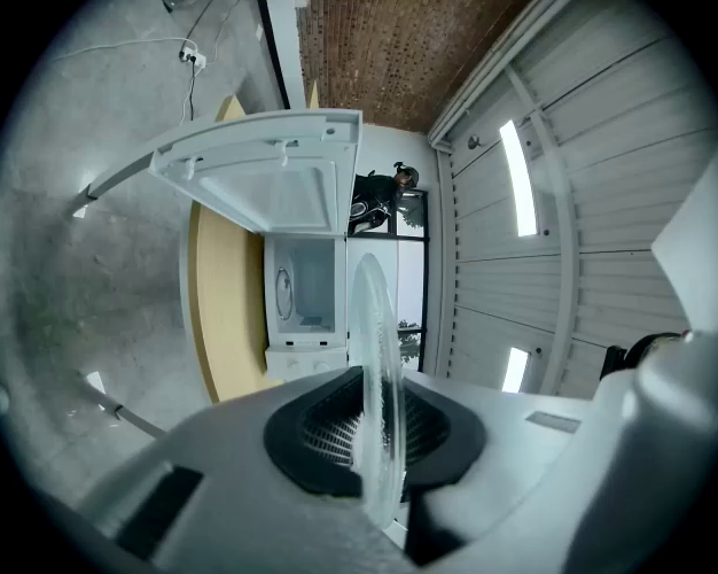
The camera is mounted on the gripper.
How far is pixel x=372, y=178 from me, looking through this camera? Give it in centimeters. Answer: 137.3
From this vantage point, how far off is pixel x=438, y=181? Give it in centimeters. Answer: 279.3
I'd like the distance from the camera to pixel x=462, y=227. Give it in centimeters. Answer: 258.0
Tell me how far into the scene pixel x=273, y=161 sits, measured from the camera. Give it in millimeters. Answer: 143
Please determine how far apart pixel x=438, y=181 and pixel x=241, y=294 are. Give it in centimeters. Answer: 361.5
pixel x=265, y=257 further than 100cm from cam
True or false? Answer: false
